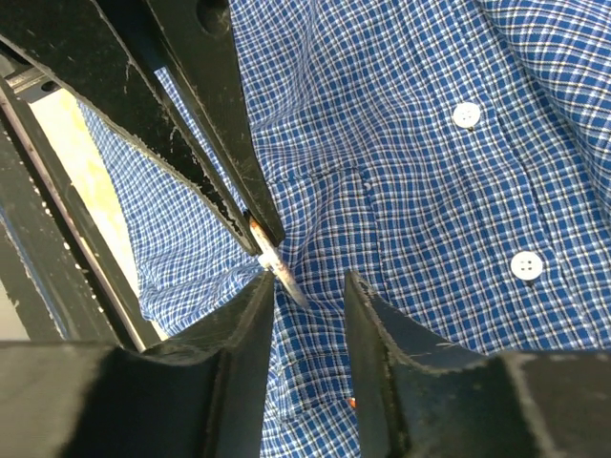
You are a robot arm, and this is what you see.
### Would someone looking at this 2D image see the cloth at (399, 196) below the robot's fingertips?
no

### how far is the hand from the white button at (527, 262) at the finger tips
approximately 10.7 cm

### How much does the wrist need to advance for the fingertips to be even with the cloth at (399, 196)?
approximately 6.1 cm

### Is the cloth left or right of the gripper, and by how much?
right 4.7 cm

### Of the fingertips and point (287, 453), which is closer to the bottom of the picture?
point (287, 453)

